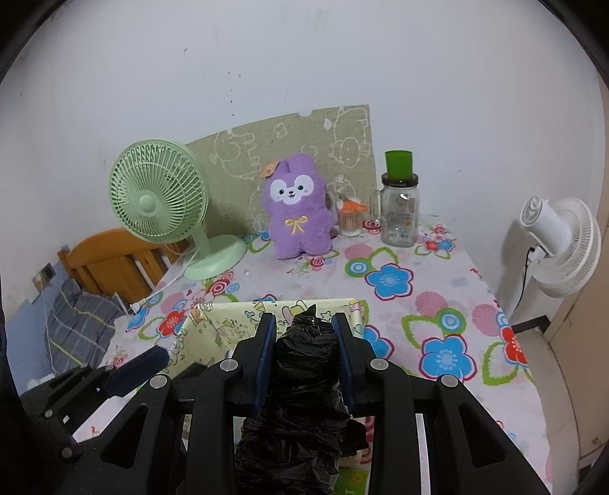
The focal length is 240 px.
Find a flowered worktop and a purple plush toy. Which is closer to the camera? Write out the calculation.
Flowered worktop: at (438, 289), depth ≈ 33.2 cm
Purple plush toy: at (299, 207), depth ≈ 44.8 cm
Depths: 33.2 < 44.8
Closer: flowered worktop
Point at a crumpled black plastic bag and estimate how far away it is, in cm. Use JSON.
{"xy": [305, 385], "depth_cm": 9.2}
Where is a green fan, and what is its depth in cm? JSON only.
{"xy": [160, 198], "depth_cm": 34.1}
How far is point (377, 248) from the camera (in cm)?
45.7
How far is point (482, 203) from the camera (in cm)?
48.9
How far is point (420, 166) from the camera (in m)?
0.471
